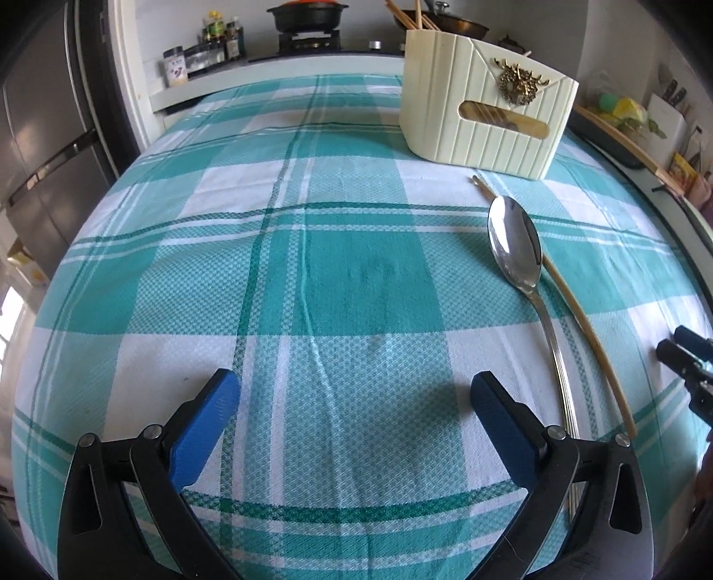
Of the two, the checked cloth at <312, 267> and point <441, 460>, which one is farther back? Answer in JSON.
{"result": "checked cloth at <312, 267>"}
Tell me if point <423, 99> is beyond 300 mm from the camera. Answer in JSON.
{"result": false}
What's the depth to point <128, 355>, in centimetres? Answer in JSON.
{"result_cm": 11}
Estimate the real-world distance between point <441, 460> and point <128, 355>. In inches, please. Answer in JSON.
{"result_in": 7}
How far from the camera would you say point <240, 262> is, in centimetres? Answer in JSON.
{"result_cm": 15}
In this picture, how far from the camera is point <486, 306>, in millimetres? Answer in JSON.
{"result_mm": 136}
